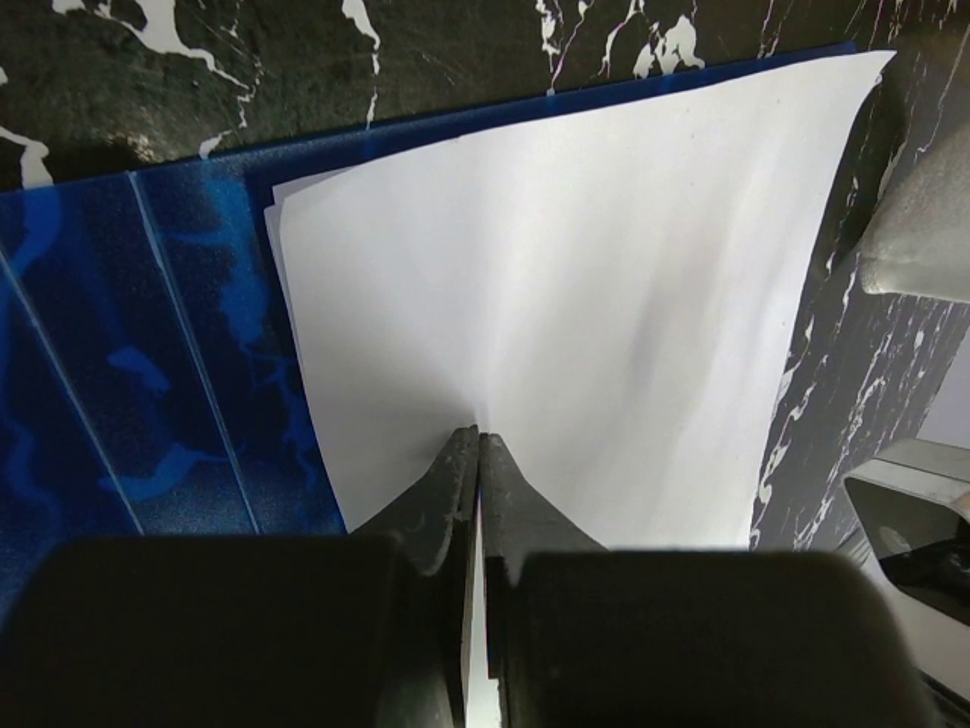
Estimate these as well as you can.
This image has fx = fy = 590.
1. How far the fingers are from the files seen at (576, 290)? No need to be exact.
Approximately 5cm
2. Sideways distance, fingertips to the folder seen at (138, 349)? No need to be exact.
5cm left
